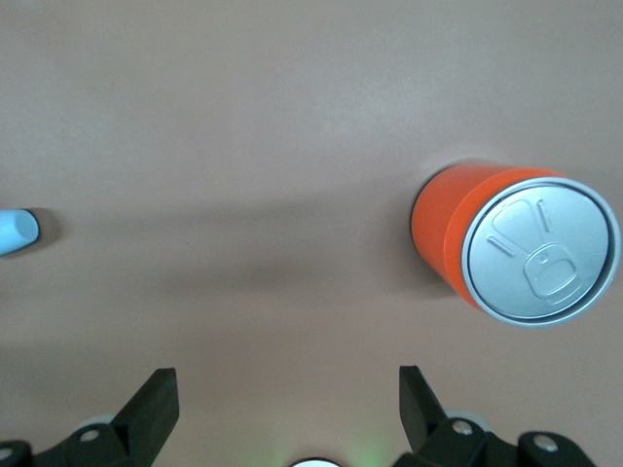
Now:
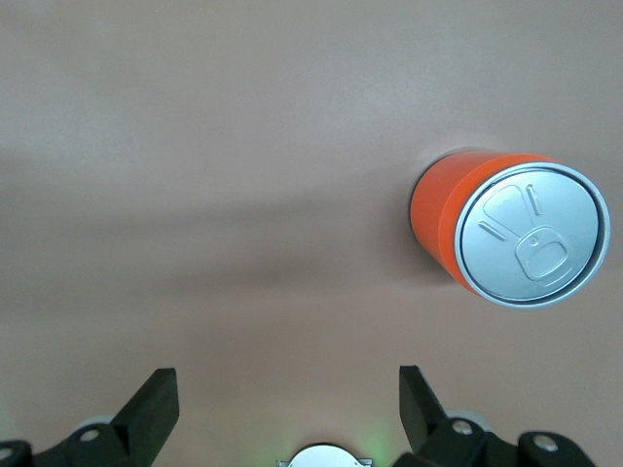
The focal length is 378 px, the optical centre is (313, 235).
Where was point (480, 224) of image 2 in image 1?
[488, 239]
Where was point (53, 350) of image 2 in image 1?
[34, 358]
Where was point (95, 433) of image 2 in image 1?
on the gripper
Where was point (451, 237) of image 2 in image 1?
[458, 252]
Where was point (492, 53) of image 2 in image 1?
[498, 63]
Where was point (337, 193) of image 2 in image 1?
[337, 201]
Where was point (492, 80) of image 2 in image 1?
[497, 91]
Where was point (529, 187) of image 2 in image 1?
[539, 202]
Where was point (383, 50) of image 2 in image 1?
[388, 56]
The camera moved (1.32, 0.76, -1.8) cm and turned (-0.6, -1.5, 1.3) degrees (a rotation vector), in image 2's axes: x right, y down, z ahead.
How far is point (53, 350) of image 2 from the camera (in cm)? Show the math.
Same point in image 1: (34, 358)
Lens distortion: small
With the camera's turn undone = (34, 358) rotated by (0.6, 1.5, -1.3) degrees = (53, 357)
Disparity in y = 357 - 350 = 7 px, too small to triangulate
Depth by eye ≈ 70.9 cm
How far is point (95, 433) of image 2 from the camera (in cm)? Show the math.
Same point in image 1: it moves with the camera, so can't triangulate
Depth by eye ≈ 10.5 cm
